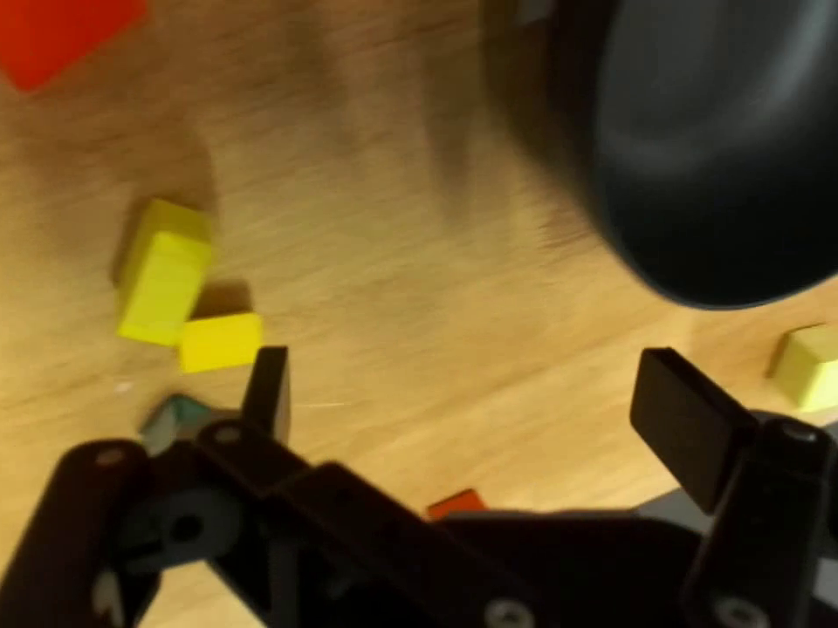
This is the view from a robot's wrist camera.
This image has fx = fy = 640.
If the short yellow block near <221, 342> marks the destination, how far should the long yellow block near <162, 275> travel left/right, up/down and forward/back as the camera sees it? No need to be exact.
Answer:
13 mm right; 22 mm down; 25 mm forward
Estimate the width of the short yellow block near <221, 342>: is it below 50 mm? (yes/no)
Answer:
yes
